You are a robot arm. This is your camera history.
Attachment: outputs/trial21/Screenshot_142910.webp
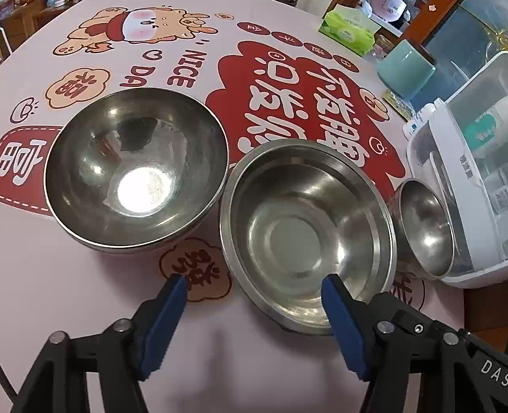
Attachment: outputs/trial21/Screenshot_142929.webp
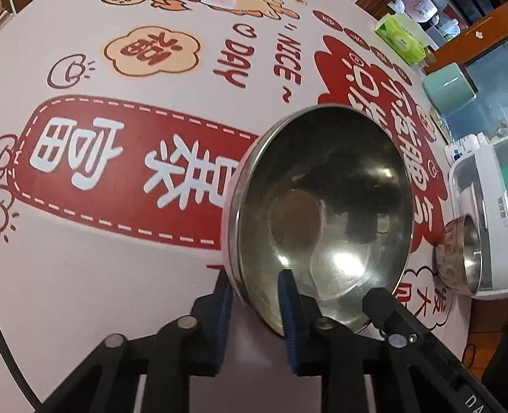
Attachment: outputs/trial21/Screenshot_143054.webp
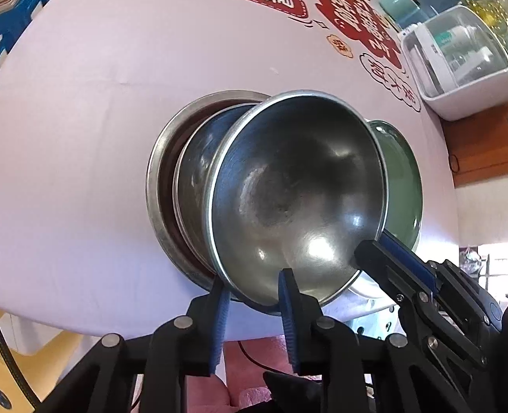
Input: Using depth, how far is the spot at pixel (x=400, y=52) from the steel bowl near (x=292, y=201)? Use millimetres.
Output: 657
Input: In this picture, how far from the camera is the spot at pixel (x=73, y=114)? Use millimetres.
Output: 155
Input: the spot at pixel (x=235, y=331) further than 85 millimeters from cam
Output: yes
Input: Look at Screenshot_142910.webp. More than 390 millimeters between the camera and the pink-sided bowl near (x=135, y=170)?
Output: no
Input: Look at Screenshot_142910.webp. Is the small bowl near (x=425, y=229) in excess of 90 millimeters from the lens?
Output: yes
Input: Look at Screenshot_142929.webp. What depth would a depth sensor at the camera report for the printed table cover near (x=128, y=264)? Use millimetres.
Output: 127
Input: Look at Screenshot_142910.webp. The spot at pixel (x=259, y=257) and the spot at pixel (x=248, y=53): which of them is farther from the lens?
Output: spot at pixel (x=248, y=53)
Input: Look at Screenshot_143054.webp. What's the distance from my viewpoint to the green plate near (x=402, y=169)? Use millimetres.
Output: 270
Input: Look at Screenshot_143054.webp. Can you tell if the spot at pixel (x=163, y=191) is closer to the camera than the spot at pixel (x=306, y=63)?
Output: yes
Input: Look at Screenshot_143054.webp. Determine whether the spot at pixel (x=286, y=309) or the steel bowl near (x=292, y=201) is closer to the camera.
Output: spot at pixel (x=286, y=309)
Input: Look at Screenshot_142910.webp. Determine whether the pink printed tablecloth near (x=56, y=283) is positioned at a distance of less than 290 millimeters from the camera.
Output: yes
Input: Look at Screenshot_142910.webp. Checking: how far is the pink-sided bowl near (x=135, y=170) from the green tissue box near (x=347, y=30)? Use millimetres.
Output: 576
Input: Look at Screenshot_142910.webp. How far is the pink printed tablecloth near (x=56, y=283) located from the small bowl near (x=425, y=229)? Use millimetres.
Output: 362
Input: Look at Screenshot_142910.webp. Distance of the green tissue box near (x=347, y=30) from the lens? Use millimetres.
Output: 435
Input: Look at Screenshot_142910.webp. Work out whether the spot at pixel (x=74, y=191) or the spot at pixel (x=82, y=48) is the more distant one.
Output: spot at pixel (x=82, y=48)
